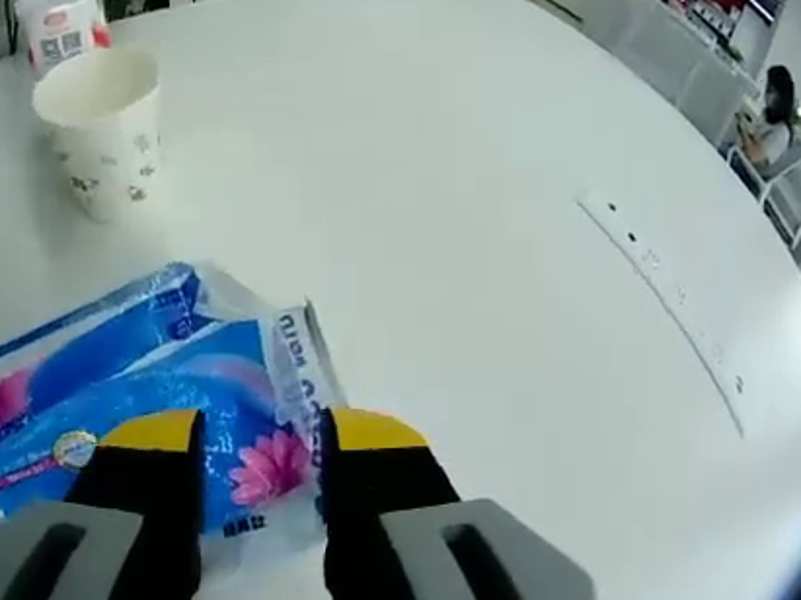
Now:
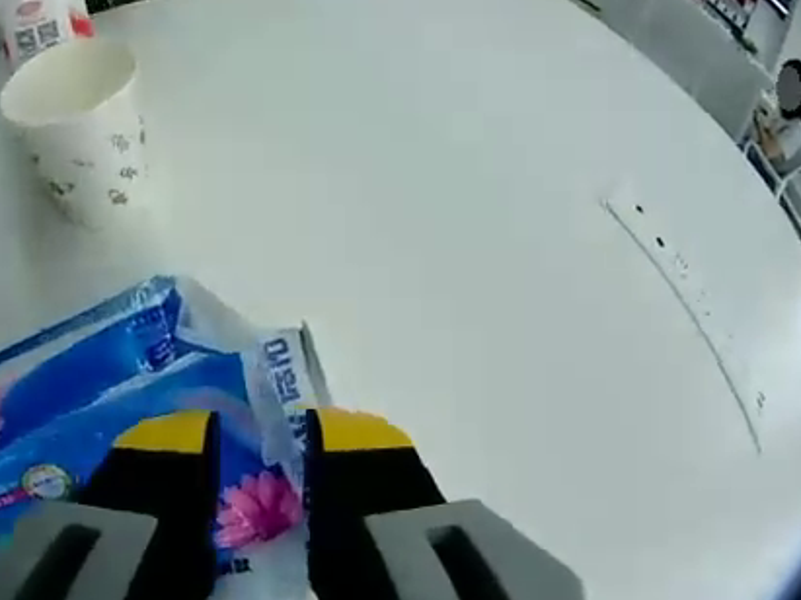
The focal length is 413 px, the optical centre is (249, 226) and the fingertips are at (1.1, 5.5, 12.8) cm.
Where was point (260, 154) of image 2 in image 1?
[264, 157]
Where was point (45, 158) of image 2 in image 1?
[74, 156]
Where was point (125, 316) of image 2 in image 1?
[146, 298]
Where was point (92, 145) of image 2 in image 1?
[117, 144]
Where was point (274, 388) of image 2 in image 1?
[286, 354]
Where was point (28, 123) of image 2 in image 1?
[59, 123]
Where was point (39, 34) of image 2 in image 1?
[63, 43]
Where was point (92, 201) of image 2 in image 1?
[114, 196]
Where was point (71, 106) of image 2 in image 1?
[100, 108]
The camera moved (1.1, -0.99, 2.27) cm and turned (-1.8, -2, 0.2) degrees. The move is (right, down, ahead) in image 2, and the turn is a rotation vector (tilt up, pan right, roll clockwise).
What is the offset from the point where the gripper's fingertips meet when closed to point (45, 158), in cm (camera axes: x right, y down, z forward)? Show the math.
Same point in image 1: (74, 156)
Lens distortion: too large to triangulate
Depth by eye: about 16.2 cm
Right of the camera: about -8.9 cm
Down from the camera: about -2.9 cm
From the fingertips = (right, down, depth) - fingertips = (-8.9, -2.9, 16.2) - (1.1, 5.5, 12.8) = (-10.0, -8.4, 3.4) cm
Is that point where the fingertips would close? no
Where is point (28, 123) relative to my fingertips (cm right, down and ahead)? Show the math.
Same point in image 1: (59, 123)
Lens distortion: too large to triangulate
Depth by eye: about 14.4 cm
Right of the camera: about -8.8 cm
Down from the camera: about -4.1 cm
From the fingertips = (right, down, depth) - fingertips = (-8.8, -4.1, 14.4) - (1.1, 5.5, 12.8) = (-9.9, -9.6, 1.6) cm
Is that point where the fingertips would close? no
